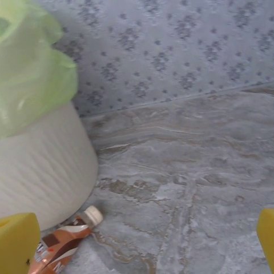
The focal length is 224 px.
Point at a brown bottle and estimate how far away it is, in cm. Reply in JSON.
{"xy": [63, 245], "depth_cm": 32.6}
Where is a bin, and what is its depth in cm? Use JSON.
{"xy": [26, 165], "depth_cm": 27.4}
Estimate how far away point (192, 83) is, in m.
0.544
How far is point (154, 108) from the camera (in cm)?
54.6
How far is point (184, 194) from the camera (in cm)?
39.2
